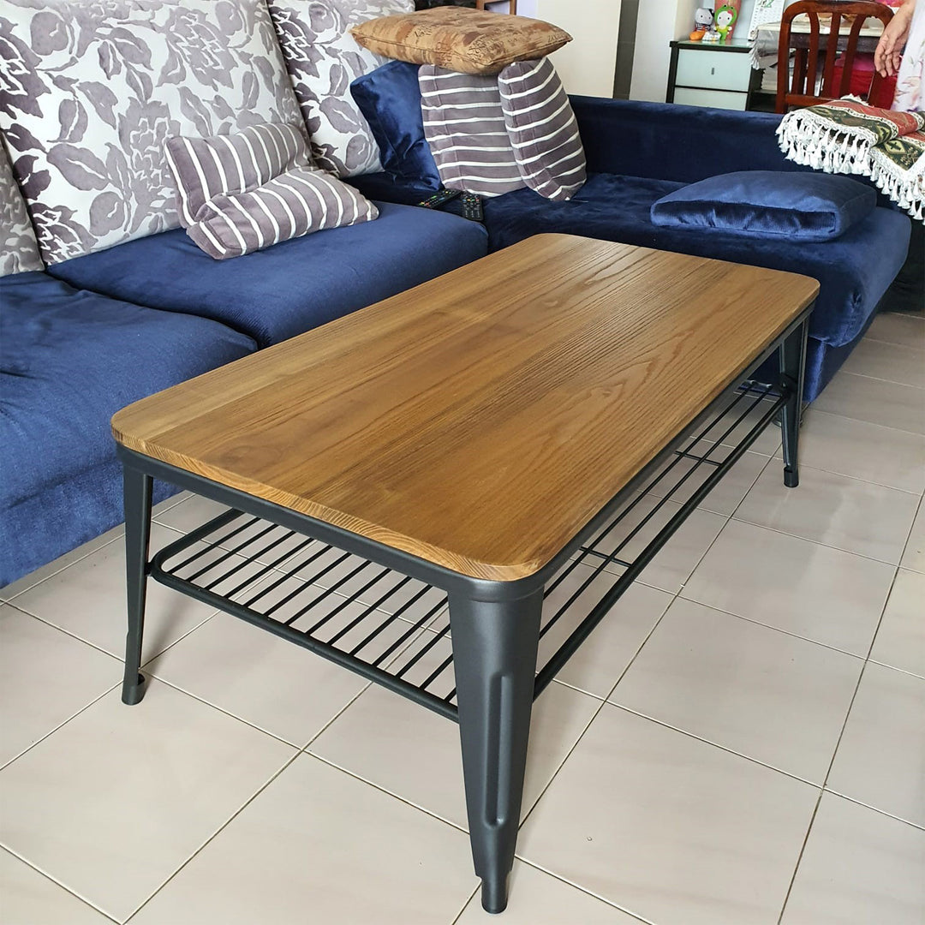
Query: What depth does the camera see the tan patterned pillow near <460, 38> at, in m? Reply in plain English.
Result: Seen from the camera, the tan patterned pillow near <460, 38> lies at a depth of 3.221 m.
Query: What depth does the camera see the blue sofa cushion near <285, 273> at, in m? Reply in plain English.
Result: Seen from the camera, the blue sofa cushion near <285, 273> lies at a depth of 2.747 m.
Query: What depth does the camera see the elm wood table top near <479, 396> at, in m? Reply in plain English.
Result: Seen from the camera, the elm wood table top near <479, 396> lies at a depth of 2.142 m.
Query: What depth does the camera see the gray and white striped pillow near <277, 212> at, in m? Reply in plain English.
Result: Seen from the camera, the gray and white striped pillow near <277, 212> lies at a depth of 2.872 m.
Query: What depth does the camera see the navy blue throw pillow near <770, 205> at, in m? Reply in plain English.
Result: Seen from the camera, the navy blue throw pillow near <770, 205> lies at a depth of 3.008 m.
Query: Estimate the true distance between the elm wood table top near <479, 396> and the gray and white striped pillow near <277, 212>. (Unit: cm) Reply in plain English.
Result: As the crow flies, the elm wood table top near <479, 396> to the gray and white striped pillow near <277, 212> is 92.5 cm.
